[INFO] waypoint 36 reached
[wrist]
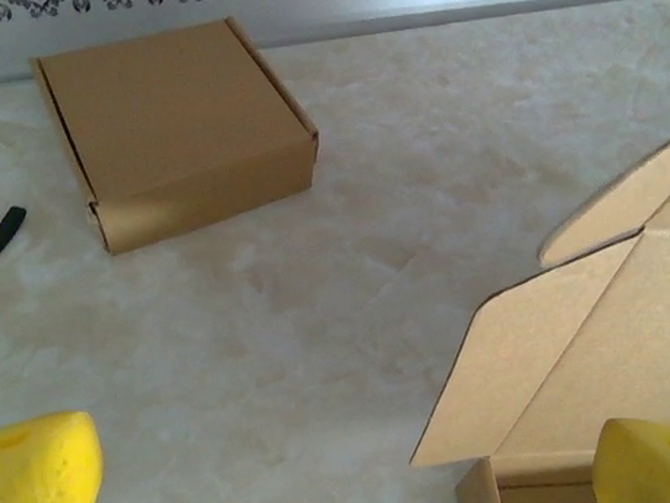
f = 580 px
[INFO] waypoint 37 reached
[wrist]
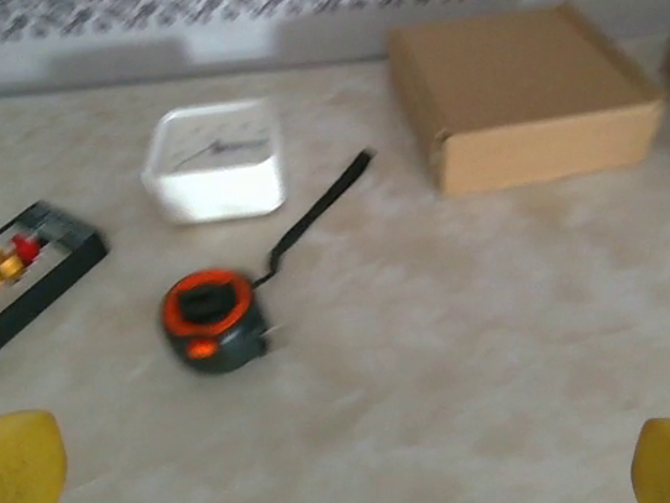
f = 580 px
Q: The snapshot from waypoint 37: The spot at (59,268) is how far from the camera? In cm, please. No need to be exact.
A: 36 centimeters
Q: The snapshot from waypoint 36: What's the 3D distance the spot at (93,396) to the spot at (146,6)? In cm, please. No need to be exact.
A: 34 centimeters
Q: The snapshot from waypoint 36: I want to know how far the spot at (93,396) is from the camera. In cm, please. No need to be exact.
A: 32 centimeters
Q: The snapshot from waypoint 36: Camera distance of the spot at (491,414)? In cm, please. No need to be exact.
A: 22 centimeters
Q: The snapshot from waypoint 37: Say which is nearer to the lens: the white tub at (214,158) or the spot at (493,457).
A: the spot at (493,457)
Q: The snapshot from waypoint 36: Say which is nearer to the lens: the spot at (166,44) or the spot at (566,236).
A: the spot at (566,236)
